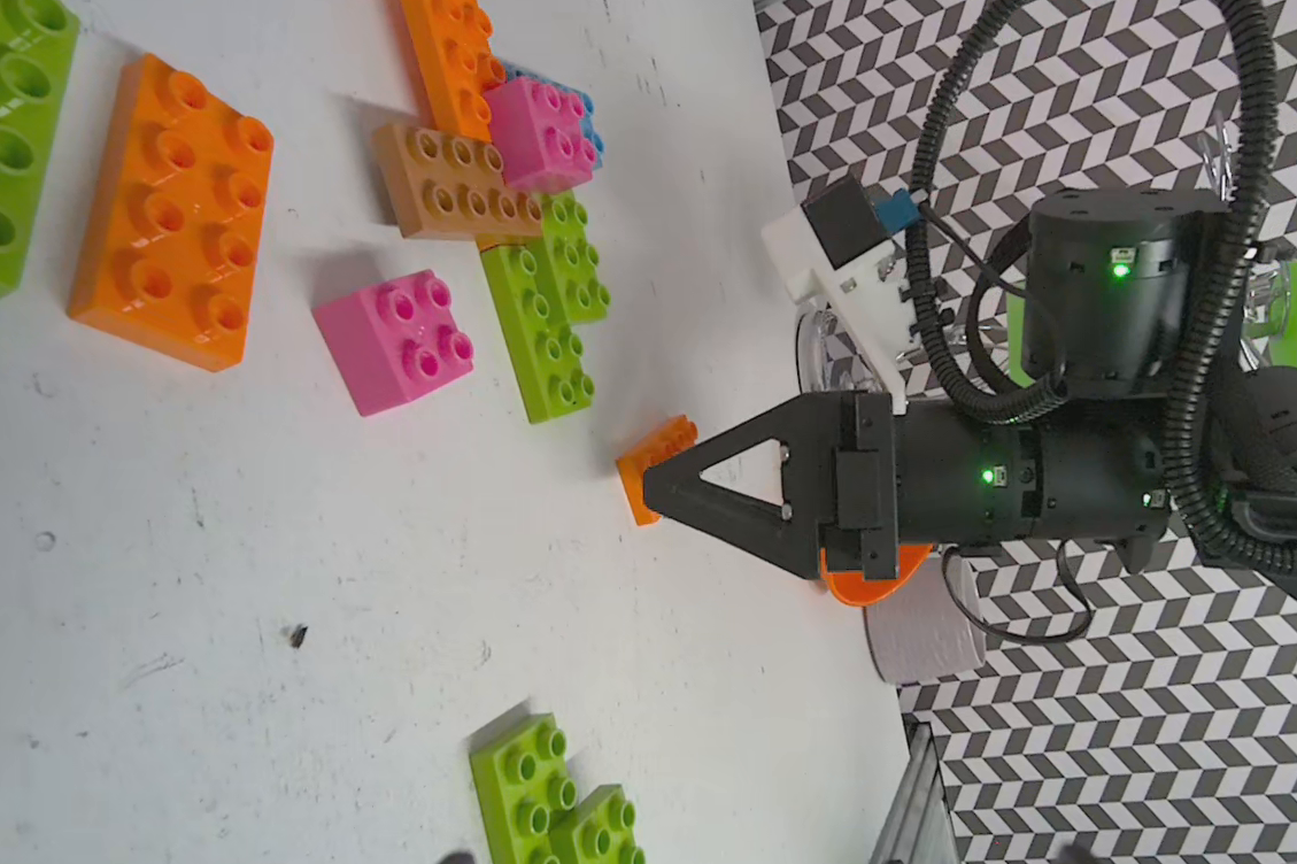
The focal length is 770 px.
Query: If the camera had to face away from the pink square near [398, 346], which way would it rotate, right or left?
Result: Right.
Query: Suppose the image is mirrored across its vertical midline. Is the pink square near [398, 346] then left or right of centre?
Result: Right.
